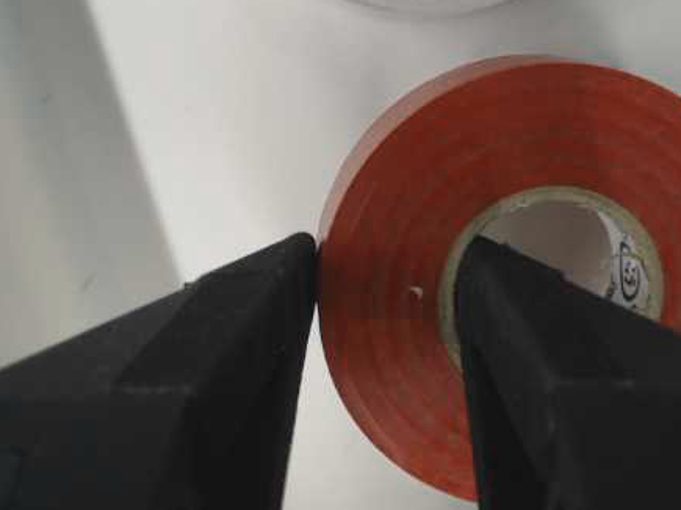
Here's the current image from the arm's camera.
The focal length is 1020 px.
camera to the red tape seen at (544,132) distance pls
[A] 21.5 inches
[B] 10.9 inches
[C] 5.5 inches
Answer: C
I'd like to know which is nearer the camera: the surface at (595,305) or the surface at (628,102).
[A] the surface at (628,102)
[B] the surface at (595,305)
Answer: B
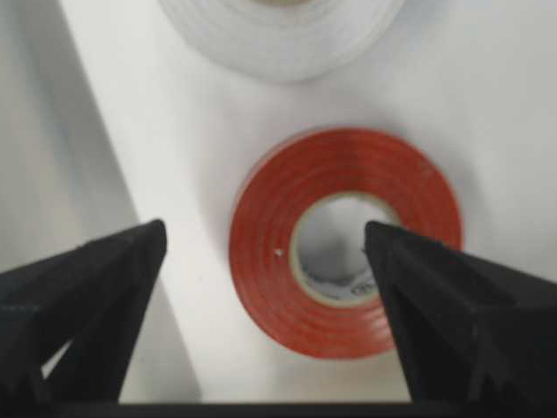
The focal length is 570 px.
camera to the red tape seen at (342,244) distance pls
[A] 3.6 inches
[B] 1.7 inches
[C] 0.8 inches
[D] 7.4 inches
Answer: D
